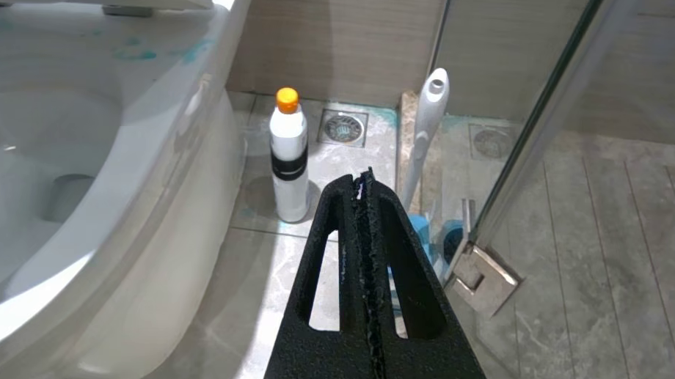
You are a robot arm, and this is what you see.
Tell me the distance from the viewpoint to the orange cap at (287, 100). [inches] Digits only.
26.8
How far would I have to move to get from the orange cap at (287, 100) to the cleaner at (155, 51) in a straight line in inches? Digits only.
8.2
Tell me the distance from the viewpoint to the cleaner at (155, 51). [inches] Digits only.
20.4
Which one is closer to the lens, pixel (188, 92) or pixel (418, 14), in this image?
pixel (188, 92)
